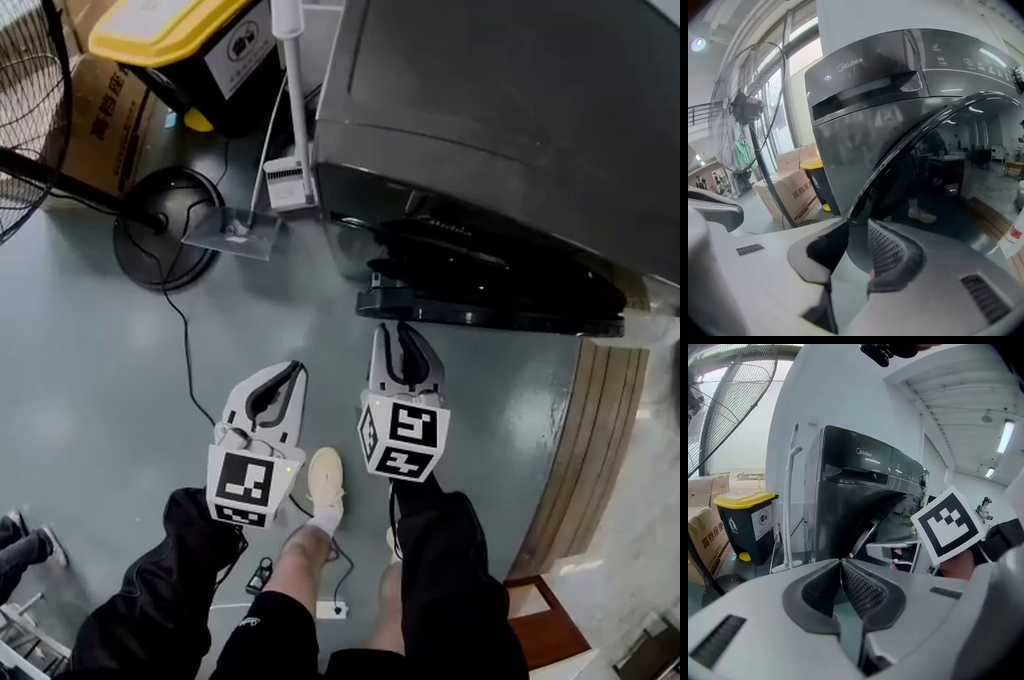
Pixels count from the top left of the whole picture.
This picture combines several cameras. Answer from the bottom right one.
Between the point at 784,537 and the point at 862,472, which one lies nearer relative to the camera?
the point at 862,472

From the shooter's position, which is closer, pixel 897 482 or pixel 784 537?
pixel 897 482

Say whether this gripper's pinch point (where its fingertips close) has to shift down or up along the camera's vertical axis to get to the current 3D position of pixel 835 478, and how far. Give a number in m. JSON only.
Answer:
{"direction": "up", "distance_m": 0.133}

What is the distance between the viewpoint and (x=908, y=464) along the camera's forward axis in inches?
13.56

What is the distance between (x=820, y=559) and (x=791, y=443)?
0.500 metres

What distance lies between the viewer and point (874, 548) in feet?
0.610

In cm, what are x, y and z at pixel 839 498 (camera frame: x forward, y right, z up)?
(25.3, -4.3, 3.3)

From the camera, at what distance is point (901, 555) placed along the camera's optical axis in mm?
145

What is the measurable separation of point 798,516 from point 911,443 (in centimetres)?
218.5

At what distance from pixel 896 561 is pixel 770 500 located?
890 millimetres

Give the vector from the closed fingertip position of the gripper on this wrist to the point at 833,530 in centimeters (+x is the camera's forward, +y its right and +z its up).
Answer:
(16.8, -5.5, -0.5)

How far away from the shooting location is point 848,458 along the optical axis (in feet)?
0.744

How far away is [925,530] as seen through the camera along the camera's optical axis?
0.356ft

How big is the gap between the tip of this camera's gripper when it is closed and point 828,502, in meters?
0.162

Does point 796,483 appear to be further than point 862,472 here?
Yes

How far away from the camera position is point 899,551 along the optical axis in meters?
0.147

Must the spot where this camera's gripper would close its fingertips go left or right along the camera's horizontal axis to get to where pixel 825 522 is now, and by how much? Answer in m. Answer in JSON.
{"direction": "left", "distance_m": 0.073}

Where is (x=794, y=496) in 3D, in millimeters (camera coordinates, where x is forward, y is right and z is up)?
(728, -512, 135)

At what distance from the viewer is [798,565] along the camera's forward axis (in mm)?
630

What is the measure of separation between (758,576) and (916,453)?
2.920 m

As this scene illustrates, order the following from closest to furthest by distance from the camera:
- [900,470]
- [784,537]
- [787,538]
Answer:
[900,470] < [787,538] < [784,537]

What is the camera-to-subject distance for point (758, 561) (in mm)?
542

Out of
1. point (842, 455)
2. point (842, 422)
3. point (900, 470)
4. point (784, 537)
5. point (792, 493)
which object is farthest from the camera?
point (842, 422)

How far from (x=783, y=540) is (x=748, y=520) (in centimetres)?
44.8

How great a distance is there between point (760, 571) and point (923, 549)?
1.035 meters

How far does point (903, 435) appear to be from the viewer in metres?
1.376

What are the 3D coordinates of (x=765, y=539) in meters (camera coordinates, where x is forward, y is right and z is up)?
(0.616, -0.745, -0.240)
